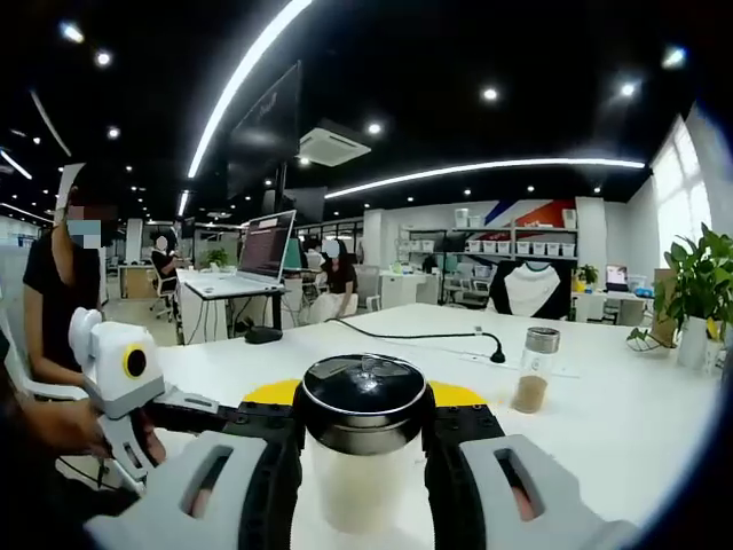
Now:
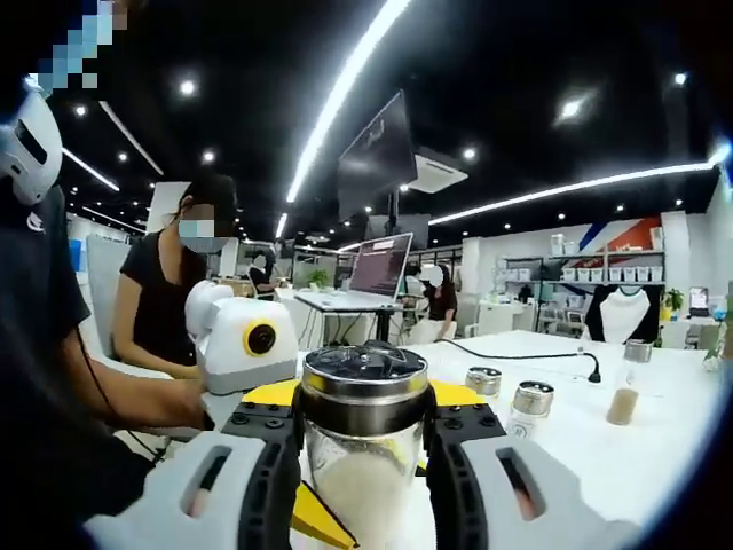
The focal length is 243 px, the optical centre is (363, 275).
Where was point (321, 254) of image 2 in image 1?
[223, 231]
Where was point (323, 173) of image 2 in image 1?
[224, 147]
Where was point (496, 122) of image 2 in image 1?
[407, 98]
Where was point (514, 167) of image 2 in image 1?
[421, 143]
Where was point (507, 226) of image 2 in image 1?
[410, 199]
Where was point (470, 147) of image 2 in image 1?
[375, 122]
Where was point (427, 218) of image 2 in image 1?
[324, 191]
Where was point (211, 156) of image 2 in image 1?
[115, 133]
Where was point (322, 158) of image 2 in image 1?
[222, 132]
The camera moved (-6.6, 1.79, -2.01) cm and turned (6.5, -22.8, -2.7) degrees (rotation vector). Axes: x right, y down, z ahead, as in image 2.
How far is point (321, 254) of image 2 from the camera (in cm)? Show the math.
Match in image 1: (223, 231)
Lens distortion: too large to triangulate
Depth ≈ 570.4 cm
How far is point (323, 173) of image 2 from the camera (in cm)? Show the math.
Match in image 1: (224, 147)
Lens distortion: too large to triangulate
Depth ≈ 391.6 cm
